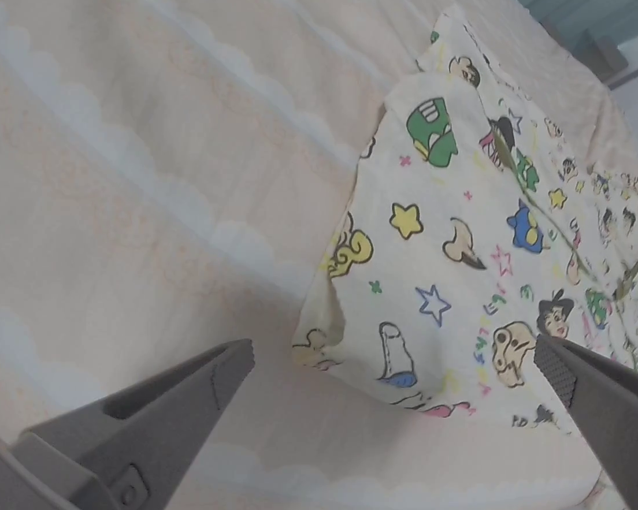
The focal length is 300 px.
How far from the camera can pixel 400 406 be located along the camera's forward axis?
0.448 ft

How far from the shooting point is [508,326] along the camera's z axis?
188mm

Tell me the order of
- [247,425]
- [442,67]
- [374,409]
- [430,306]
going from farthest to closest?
[442,67] > [430,306] > [374,409] > [247,425]

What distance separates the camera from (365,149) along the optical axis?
0.533ft

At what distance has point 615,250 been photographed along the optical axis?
335 millimetres

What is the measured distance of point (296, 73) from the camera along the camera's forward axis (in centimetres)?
15.4

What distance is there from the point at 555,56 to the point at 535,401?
3.212 ft

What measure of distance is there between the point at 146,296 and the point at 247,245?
42 mm

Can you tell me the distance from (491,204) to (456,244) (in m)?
0.05

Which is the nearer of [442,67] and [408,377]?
[408,377]

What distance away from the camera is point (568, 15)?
0.83 m

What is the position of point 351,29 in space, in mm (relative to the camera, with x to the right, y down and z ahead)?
(17, -166, 183)

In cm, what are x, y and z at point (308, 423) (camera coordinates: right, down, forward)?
(-0.7, 6.8, 11.8)

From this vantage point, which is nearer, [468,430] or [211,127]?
[211,127]

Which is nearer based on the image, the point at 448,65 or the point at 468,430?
the point at 468,430

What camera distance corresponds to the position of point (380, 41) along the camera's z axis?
191 mm

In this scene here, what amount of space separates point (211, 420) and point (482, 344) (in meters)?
0.16

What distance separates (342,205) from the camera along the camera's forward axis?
0.489 ft

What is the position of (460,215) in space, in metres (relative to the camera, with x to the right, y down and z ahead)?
(0.094, -0.025, 0.183)

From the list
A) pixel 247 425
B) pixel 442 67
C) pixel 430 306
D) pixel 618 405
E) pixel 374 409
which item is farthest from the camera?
pixel 442 67

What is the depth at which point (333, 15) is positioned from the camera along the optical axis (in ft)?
0.59

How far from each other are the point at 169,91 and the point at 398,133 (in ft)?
0.43

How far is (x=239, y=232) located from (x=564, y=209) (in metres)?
0.34
